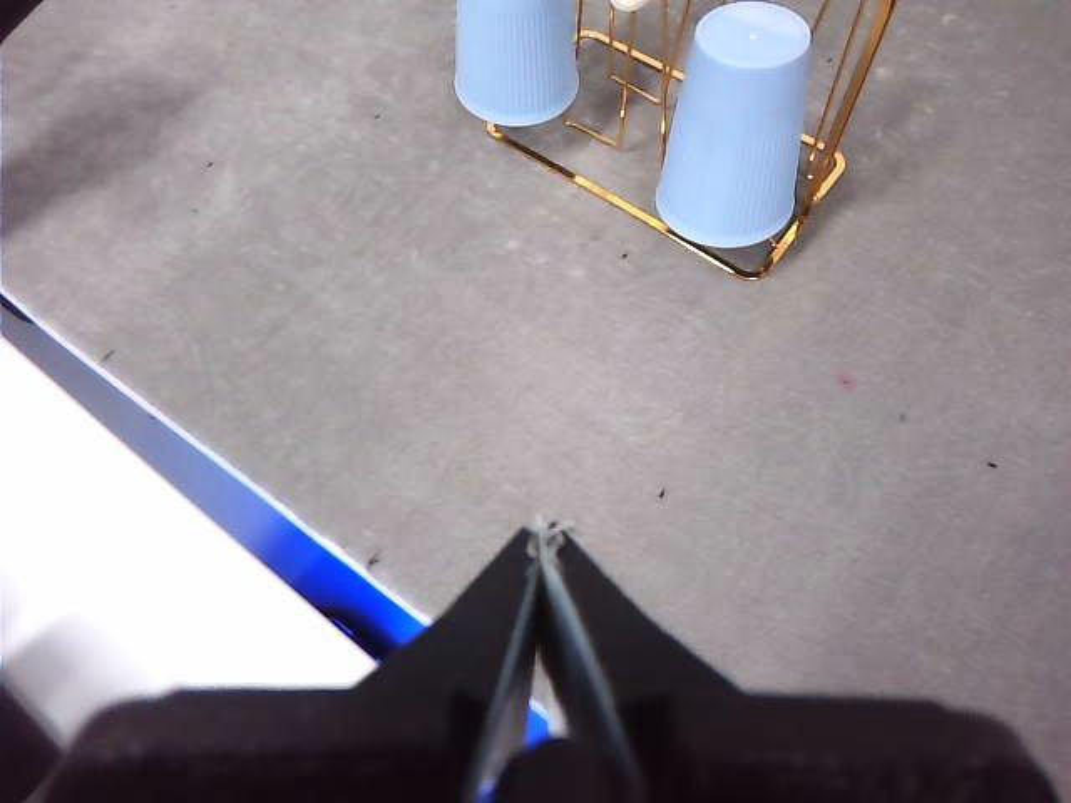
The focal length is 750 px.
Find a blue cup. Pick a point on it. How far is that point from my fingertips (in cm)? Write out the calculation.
Where the fingertips would meet: pixel (548, 544), depth ~ 13.4 cm
Blue cup: pixel (727, 184), depth ~ 41.1 cm
Forward = object depth - fingertip depth = 41.1 - 13.4 = 27.7 cm
Right of the fingertips ~ 9.7 cm
Down from the fingertips ~ -14.3 cm
Total distance = sqrt(forward**2 + right**2 + down**2) = sqrt(27.7**2 + 9.7**2 + (-14.3)**2) = 32.6 cm
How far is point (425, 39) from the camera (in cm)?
58.6
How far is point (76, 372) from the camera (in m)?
0.46
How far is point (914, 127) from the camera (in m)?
0.54
